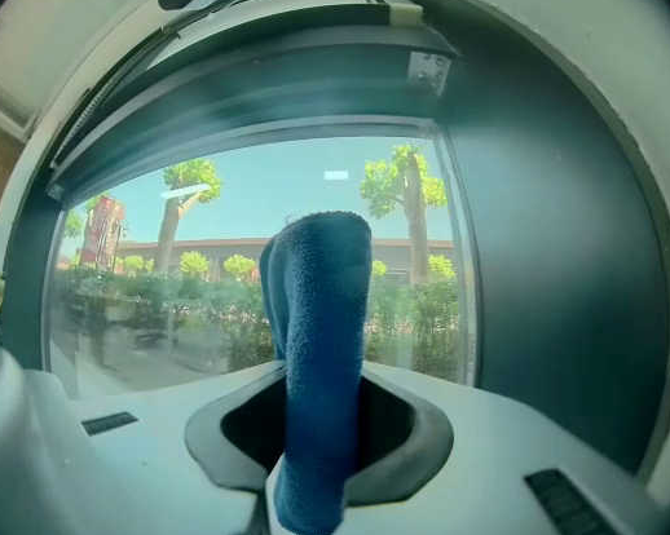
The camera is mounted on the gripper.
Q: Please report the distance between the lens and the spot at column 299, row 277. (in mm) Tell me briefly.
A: The distance between the lens and the spot at column 299, row 277 is 83 mm.
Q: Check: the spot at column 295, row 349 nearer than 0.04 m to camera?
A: No.
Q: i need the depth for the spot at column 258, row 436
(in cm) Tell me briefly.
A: The camera sees the spot at column 258, row 436 at a depth of 6.2 cm.
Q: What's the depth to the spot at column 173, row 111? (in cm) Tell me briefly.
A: The range from the camera to the spot at column 173, row 111 is 15.6 cm.
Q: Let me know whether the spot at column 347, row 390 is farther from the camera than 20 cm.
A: No.
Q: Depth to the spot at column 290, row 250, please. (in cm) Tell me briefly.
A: Along the camera's viewing axis, the spot at column 290, row 250 is 9.0 cm out.
